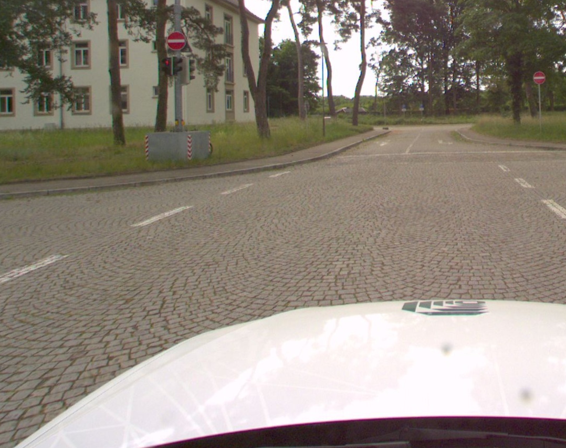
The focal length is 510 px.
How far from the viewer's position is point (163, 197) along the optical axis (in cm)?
1126

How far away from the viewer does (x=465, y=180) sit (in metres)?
10.5

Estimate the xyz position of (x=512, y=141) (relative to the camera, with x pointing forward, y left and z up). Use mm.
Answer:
(22103, -10608, 3447)

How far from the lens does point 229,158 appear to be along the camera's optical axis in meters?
18.6

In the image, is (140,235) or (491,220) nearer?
(491,220)

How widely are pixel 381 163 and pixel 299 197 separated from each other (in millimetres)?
6169

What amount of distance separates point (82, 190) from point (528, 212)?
416 inches

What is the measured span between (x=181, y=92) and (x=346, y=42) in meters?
16.5

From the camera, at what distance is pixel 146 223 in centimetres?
844

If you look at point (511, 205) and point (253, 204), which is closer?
point (511, 205)

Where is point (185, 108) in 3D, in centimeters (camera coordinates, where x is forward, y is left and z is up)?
(4236, 718, 886)

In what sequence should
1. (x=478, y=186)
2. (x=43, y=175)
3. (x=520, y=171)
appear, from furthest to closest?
1. (x=43, y=175)
2. (x=520, y=171)
3. (x=478, y=186)

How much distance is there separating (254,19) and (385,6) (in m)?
15.6

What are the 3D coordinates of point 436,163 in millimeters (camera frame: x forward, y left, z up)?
(14421, -4387, 1585)

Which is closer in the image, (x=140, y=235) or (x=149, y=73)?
(x=140, y=235)

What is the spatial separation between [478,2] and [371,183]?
21.4 m

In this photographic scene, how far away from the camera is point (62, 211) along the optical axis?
10.4m

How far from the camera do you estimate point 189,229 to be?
305 inches

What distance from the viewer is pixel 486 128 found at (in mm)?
31523

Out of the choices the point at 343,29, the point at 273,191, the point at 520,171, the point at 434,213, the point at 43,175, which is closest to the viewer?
the point at 434,213

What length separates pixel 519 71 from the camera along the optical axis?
26395 mm

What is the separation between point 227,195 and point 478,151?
11.6 metres

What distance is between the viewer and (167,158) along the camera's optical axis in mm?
17319
